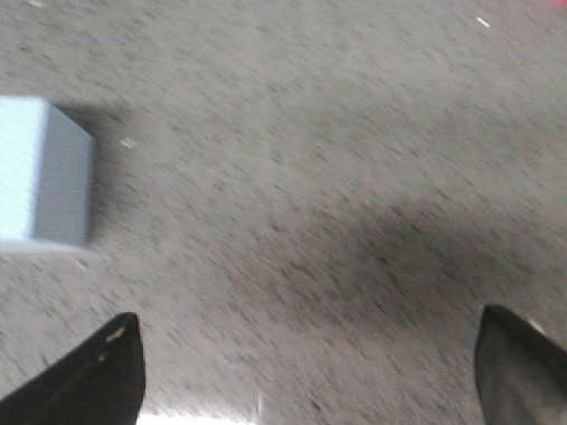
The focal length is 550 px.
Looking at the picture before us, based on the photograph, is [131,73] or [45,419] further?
[131,73]

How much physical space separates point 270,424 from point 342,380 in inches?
1.60

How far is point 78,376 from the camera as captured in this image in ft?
0.310

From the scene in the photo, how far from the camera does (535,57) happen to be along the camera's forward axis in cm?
30.2

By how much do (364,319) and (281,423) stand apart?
64 millimetres

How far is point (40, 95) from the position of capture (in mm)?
296

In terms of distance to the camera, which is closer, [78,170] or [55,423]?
[55,423]

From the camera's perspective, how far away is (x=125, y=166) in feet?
0.954

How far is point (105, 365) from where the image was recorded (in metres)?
0.102

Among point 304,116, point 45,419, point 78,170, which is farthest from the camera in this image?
point 304,116

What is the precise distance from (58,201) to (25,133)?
0.035 meters

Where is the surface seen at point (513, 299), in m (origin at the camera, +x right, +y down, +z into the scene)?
(0.118, 0.045, 0.280)

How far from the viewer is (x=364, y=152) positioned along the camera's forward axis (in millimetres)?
292

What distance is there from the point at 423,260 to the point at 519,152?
0.262 ft

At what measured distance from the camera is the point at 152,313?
0.279 m

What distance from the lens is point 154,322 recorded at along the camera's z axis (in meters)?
0.278

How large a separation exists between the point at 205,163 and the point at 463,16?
16.7cm

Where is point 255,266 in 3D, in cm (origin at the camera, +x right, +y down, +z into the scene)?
(-1.4, 2.8, 28.3)

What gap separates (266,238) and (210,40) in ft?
0.371

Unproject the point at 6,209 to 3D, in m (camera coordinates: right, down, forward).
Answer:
(-0.107, -0.001, 0.220)

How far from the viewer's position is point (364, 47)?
302 mm

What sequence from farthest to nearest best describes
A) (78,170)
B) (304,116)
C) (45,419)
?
(304,116)
(78,170)
(45,419)

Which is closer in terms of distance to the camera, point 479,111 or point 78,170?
point 78,170
